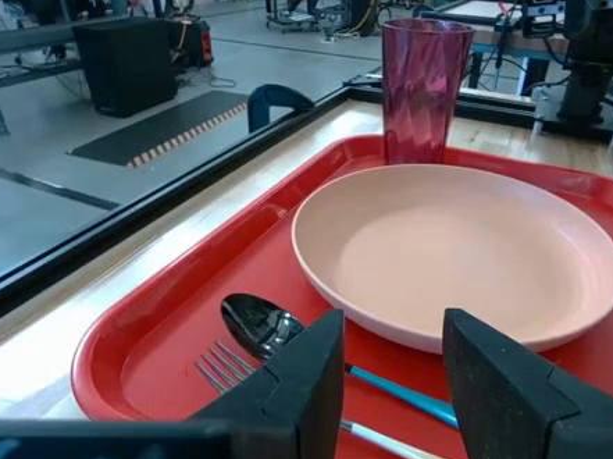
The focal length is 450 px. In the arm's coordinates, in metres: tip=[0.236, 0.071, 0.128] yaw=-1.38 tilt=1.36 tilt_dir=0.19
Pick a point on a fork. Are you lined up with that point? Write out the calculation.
Fork: at (227, 365)
Where the gripper would land if lowered vertically: below the image
Gap right in the image ≈ -0.088 m
Gap up in the image ≈ 0.117 m
Image right, in the arm's axes = (cos(yaw), sin(yaw)) = (cos(-1.38), sin(-1.38)) = (0.190, -0.982)
Image up, in the arm's axes = (-sin(yaw), cos(yaw)) = (0.982, 0.190)
Move = gap right × image right + gap up × image up = -0.088 × (0.190, -0.982) + 0.117 × (0.982, 0.190) = (0.098, 0.109) m
Goal = tip + move = (0.236, 0.071) + (0.098, 0.109) = (0.334, 0.180) m
Length of the move = √(0.098² + 0.109²) = 0.147 m
Lined up (within 0.02 m)? 0.147 ≥ 0.02, so no
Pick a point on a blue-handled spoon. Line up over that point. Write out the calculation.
Blue-handled spoon: at (262, 326)
Where the gripper would land if lowered vertically: below the image
Gap right in the image ≈ -0.068 m
Gap up in the image ≈ 0.129 m
Image right, in the arm's axes = (cos(yaw), sin(yaw)) = (cos(-1.38), sin(-1.38)) = (0.190, -0.982)
Image up, in the arm's axes = (-sin(yaw), cos(yaw)) = (0.982, 0.190)
Move = gap right × image right + gap up × image up = -0.068 × (0.190, -0.982) + 0.129 × (0.982, 0.190) = (0.114, 0.091) m
Goal = tip + move = (0.236, 0.071) + (0.114, 0.091) = (0.350, 0.162) m
Length of the move = √(0.114² + 0.091²) = 0.146 m
Lined up before moving (within 0.02 m)? 0.146 ≥ 0.02, so no
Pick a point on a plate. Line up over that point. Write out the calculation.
Plate: at (426, 239)
Where the gripper would land if lowered vertically: below the image
Gap right in the image ≈ 0.051 m
Gap up in the image ≈ 0.259 m
Image right, in the arm's axes = (cos(yaw), sin(yaw)) = (cos(-1.38), sin(-1.38)) = (0.190, -0.982)
Image up, in the arm's axes = (-sin(yaw), cos(yaw)) = (0.982, 0.190)
Move = gap right × image right + gap up × image up = 0.051 × (0.190, -0.982) + 0.259 × (0.982, 0.190) = (0.264, -0.001) m
Goal = tip + move = (0.236, 0.071) + (0.264, -0.001) = (0.500, 0.070) m
Length of the move = √(0.264² + (-0.001)²) = 0.264 m
Lined up before moving (within 0.02 m)? 0.264 ≥ 0.02, so no
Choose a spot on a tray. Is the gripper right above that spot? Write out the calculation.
Tray: at (138, 381)
Where the gripper would land if lowered vertically: below the image
Gap right in the image ≈ -0.138 m
Gap up in the image ≈ 0.101 m
Image right, in the arm's axes = (cos(yaw), sin(yaw)) = (cos(-1.38), sin(-1.38)) = (0.190, -0.982)
Image up, in the arm's axes = (-sin(yaw), cos(yaw)) = (0.982, 0.190)
Move = gap right × image right + gap up × image up = -0.138 × (0.190, -0.982) + 0.101 × (0.982, 0.190) = (0.073, 0.155) m
Goal = tip + move = (0.236, 0.071) + (0.073, 0.155) = (0.309, 0.226) m
Length of the move = √(0.073² + 0.155²) = 0.171 m
Lined up (within 0.02 m)? 0.171 ≥ 0.02, so no
